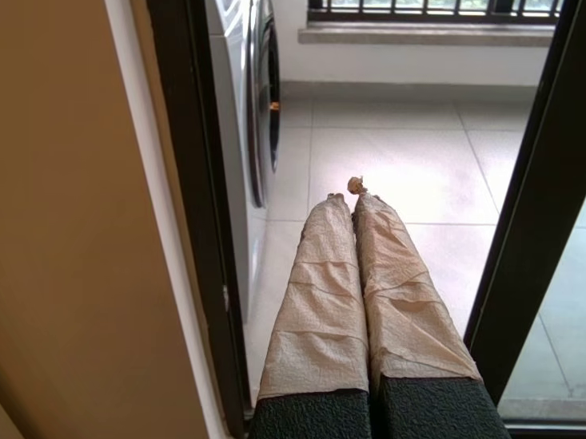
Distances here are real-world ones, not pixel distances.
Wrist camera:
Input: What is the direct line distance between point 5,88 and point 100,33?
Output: 11.0 centimetres
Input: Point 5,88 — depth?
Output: 46.5 centimetres
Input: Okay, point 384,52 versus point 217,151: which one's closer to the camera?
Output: point 217,151
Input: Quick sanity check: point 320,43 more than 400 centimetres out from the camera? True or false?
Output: false
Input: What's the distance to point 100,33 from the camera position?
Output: 42.7 centimetres
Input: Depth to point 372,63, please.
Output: 232.0 centimetres
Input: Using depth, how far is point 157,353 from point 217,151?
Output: 28.3 centimetres
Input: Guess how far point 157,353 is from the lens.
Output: 68.7 centimetres
